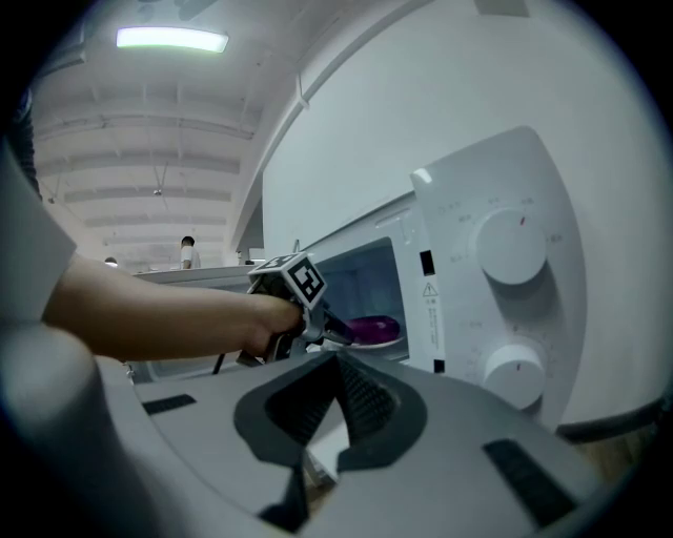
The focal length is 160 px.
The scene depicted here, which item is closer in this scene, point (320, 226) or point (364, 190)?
point (364, 190)

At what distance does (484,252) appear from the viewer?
0.07 meters

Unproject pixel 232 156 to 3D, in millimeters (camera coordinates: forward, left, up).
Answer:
(2491, 2159, 2367)

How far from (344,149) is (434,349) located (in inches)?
33.65

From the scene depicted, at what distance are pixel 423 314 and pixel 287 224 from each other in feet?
3.85

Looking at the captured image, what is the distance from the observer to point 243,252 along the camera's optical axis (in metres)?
4.77

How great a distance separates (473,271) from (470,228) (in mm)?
27

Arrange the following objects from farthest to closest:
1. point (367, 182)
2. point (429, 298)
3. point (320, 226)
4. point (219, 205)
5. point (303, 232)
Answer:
point (219, 205), point (303, 232), point (320, 226), point (367, 182), point (429, 298)

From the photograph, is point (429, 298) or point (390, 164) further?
point (390, 164)

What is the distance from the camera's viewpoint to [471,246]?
8.3 cm

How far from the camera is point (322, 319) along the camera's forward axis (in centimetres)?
21.8

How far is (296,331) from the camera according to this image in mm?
187

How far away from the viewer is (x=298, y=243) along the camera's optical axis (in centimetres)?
100.5

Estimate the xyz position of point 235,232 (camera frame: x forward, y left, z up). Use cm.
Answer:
(325.5, 238.2, 88.4)

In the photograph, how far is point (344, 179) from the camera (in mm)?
674

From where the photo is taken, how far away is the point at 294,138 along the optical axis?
3.494 ft

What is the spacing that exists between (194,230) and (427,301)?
673.4 centimetres

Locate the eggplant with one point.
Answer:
[371, 328]

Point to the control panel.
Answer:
(512, 247)
